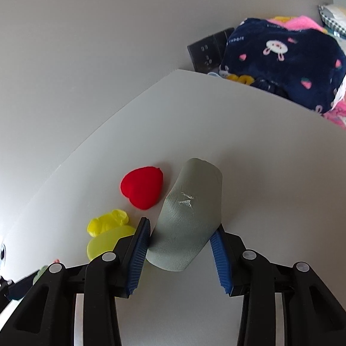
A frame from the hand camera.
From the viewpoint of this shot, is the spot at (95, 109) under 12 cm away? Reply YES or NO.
NO
